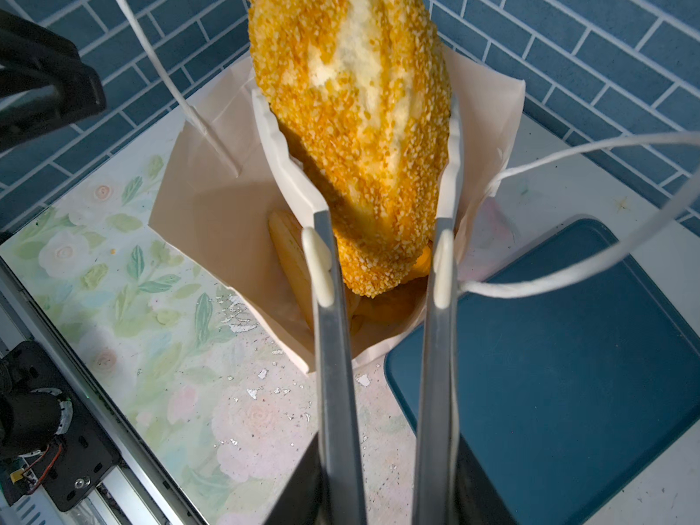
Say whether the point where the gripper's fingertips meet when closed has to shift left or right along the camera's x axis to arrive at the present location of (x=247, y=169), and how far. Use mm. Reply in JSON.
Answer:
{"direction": "left", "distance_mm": 82}

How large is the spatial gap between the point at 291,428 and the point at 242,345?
4.70 inches

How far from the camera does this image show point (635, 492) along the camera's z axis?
1.011ft

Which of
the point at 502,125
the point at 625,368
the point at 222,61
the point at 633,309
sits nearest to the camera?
the point at 502,125

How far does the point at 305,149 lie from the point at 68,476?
0.479 metres

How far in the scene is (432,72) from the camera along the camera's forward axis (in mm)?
115

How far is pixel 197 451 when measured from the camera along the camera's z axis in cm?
37.8

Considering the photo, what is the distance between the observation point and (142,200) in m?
0.495

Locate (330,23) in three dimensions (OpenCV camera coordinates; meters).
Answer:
(-0.006, -0.081, 0.112)

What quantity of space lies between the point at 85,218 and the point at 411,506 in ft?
1.941

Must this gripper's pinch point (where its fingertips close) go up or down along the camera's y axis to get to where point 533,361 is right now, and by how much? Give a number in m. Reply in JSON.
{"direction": "down", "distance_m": 0.066}

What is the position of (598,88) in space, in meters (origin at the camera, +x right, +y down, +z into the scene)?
(0.349, -0.229, 0.386)

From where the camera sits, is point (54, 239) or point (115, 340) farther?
point (54, 239)

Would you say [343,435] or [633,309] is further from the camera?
[633,309]

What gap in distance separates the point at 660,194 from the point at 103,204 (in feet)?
2.791

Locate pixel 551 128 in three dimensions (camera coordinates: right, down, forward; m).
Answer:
(0.340, -0.212, 0.472)

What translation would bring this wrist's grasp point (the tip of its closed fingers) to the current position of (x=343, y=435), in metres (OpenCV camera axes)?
(-0.011, -0.018, -0.026)

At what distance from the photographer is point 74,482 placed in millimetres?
368

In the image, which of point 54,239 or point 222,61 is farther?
point 222,61

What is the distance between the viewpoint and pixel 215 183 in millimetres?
207

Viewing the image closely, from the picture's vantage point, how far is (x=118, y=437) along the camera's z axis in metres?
0.392

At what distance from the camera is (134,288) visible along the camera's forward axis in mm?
451

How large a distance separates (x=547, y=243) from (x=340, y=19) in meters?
0.420

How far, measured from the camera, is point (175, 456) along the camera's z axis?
379mm

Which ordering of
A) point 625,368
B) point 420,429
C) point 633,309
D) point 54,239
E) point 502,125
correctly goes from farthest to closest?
1. point 54,239
2. point 633,309
3. point 625,368
4. point 502,125
5. point 420,429

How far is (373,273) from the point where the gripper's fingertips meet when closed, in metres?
0.071

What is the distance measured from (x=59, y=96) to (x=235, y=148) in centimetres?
9.1
